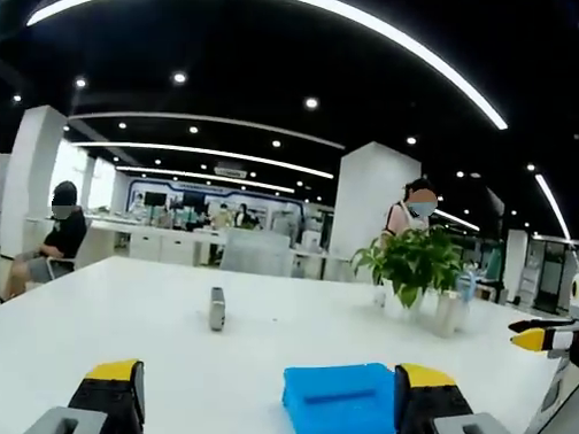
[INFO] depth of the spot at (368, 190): 123 inches.
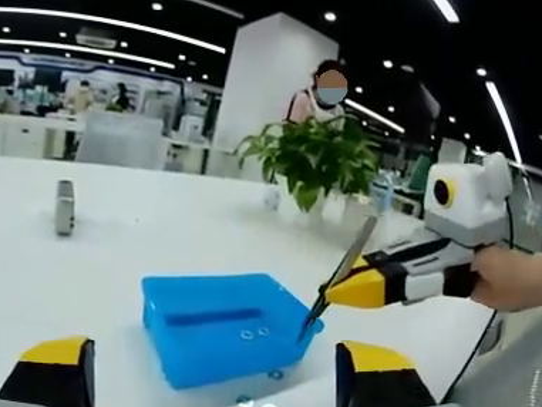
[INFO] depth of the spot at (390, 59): 138 inches.
